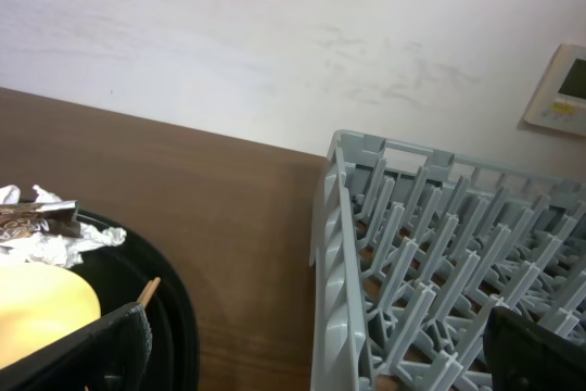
Q1. If the left and right halves of the photo were swapped, would the part of the shallow black tray seen at column 118, row 267 end up in the right half?
A1. yes

Q2. Suppose the image is mirrored across its vertical midline. Is the paper seen at column 53, row 250 then left or right of centre?
A2. right

